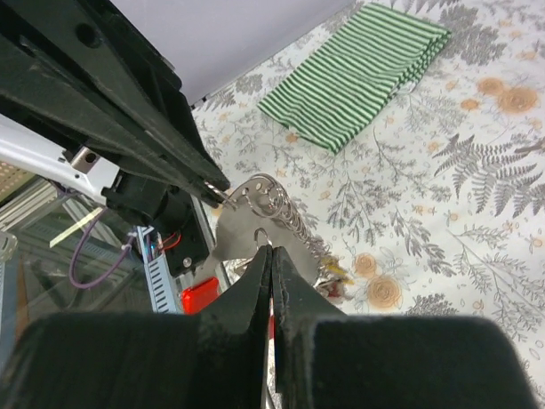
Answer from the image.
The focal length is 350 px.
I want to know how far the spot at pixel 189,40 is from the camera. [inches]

Roughly 26.9 in from the viewpoint.

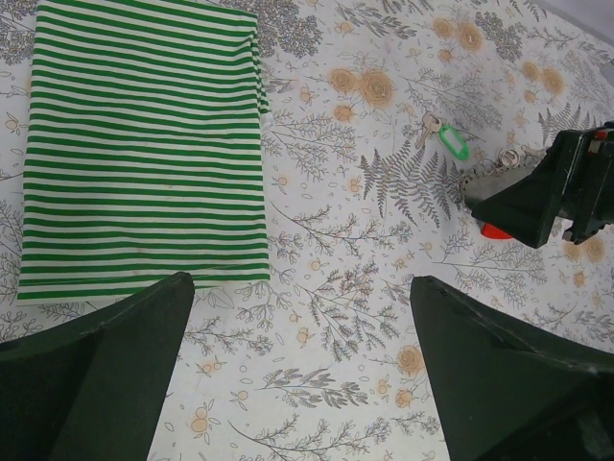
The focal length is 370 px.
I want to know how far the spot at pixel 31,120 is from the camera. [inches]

Roughly 11.8 in from the viewpoint.

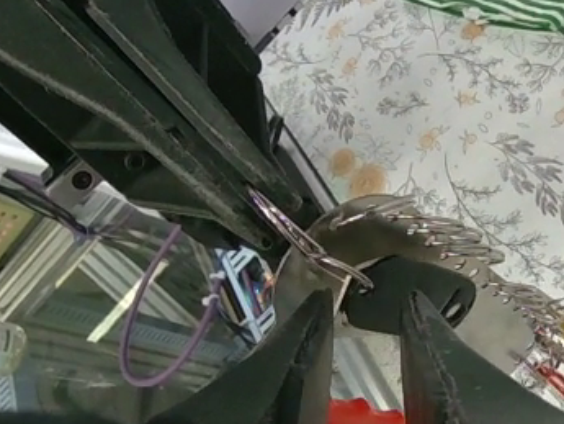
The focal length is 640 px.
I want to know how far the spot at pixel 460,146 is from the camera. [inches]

Roughly 19.9 in from the viewpoint.

